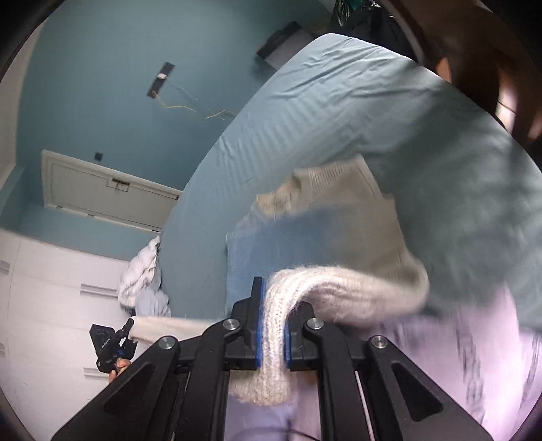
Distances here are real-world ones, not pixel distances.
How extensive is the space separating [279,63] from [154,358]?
4.830 feet

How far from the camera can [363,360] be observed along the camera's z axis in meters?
0.067

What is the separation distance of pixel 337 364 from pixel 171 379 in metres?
0.060

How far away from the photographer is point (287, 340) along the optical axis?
80 mm

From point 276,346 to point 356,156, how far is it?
1.029 feet

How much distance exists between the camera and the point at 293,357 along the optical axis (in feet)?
0.231

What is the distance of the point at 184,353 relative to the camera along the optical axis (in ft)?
0.224

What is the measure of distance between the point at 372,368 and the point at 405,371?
0.044 feet

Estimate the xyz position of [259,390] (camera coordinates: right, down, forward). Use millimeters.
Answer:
(-6, 74, 78)

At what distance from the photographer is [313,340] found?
7.8 centimetres

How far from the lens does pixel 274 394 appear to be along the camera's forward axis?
7.7 cm

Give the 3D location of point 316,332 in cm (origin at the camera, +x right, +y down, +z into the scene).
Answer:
(1.8, 4.1, 7.7)

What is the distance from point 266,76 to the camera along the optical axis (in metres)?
1.221

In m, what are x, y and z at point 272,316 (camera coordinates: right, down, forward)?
(0.000, 0.039, 0.093)

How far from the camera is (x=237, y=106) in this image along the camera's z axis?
1381 mm

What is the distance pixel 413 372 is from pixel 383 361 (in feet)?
0.046

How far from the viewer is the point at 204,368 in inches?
2.28

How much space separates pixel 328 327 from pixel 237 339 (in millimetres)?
39
